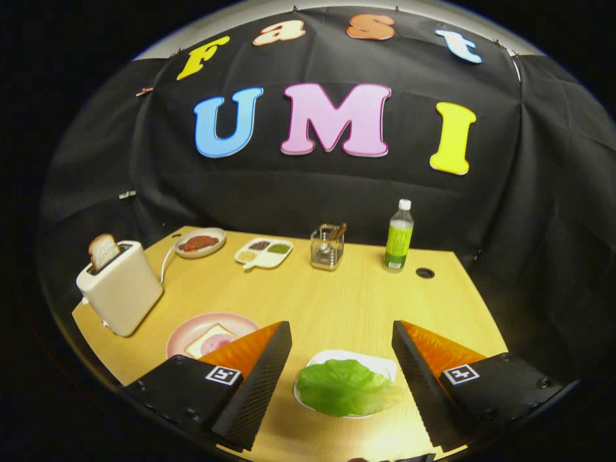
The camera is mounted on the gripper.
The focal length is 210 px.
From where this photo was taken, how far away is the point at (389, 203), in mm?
That's 673 mm.
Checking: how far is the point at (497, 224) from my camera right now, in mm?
590 mm, roughly.
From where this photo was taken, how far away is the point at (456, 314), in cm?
33 cm.
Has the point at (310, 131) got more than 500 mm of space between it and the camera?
yes
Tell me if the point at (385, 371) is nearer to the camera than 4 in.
no
